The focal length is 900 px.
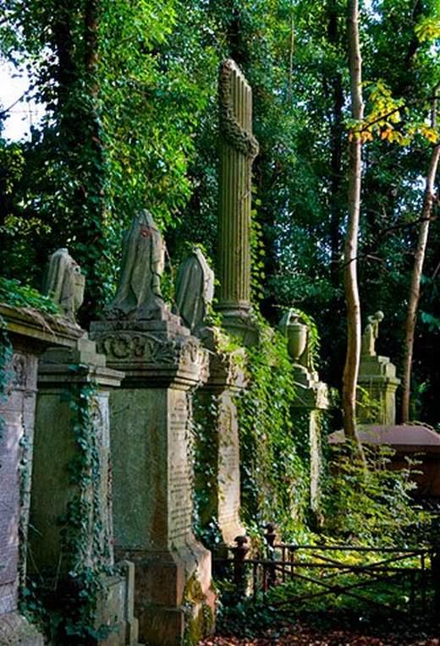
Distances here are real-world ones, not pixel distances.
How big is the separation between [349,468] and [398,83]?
15.8 meters

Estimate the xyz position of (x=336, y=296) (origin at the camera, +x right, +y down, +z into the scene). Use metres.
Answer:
(3.38, -0.77, 26.19)

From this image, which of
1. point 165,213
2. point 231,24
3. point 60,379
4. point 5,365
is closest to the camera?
point 5,365

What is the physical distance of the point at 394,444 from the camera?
16.5 meters

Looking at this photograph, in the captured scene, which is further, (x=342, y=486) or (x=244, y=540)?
(x=342, y=486)

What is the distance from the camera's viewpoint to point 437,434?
1720cm

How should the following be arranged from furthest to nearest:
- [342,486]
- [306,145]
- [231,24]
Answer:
[306,145] > [231,24] > [342,486]

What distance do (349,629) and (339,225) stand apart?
2078cm

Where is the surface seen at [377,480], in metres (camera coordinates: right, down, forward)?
(2.54, 2.54, 14.49)

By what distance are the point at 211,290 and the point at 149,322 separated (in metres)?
2.11

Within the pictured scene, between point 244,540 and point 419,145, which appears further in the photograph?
point 419,145

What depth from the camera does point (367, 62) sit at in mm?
28500

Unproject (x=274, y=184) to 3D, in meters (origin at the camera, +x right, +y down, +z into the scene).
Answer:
(1.59, -4.03, 26.28)

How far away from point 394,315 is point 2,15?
14.8 metres

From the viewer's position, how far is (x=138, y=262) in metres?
7.84

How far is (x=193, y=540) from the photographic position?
8.21 metres

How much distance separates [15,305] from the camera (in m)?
4.73

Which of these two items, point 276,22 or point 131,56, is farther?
point 276,22

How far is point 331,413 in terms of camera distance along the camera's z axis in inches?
851

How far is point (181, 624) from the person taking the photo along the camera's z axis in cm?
735

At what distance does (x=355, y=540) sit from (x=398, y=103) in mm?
6486

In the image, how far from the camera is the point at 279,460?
12.2 m

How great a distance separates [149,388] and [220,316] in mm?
3203
